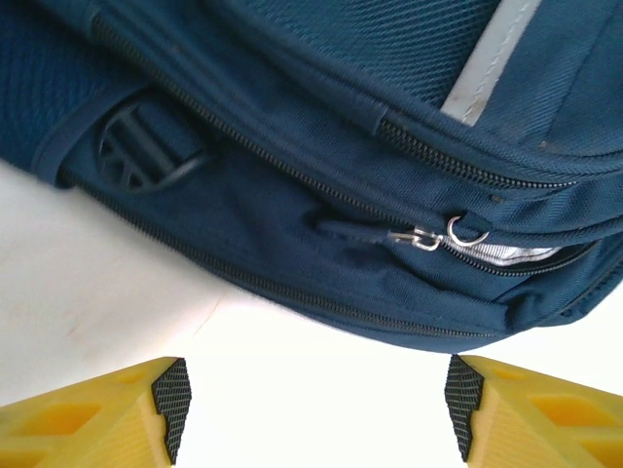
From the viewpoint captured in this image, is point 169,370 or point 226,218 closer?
point 169,370

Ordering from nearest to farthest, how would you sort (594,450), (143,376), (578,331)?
(594,450) < (143,376) < (578,331)

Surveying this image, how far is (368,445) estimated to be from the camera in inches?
7.63

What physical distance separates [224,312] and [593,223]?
0.15 meters

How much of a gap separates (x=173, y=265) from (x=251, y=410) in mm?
76

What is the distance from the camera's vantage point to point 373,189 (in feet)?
0.40

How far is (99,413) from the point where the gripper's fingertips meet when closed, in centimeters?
4.8

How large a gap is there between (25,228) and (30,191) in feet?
0.05

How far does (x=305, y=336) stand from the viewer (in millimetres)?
192

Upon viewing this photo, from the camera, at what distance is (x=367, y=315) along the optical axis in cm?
15.1

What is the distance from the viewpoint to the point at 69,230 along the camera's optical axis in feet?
0.53

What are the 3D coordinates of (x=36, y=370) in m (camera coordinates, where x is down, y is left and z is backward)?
(0.054, 0.107, -0.148)

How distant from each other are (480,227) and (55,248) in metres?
0.17

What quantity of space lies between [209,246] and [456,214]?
0.09m

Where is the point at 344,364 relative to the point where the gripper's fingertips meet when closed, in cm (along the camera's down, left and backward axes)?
(3.3, -1.5, -10.4)

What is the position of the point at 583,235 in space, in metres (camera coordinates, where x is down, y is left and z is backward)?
(0.001, -0.101, -0.141)

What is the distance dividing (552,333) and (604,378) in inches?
2.35

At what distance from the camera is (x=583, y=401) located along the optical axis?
0.07m

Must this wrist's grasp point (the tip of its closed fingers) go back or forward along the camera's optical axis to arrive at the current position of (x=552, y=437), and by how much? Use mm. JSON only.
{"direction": "back", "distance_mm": 37}

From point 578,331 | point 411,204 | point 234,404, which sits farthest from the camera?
point 578,331

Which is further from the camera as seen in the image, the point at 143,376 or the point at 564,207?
the point at 564,207

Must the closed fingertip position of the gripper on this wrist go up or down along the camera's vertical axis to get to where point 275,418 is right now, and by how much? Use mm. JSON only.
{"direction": "down", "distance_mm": 53}

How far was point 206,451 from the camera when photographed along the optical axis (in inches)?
6.49

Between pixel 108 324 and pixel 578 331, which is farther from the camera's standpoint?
pixel 578 331

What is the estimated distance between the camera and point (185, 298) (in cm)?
17.4

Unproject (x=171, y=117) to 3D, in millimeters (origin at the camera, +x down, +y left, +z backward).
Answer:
(-39, 48, -129)

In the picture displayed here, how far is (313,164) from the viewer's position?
0.12 m
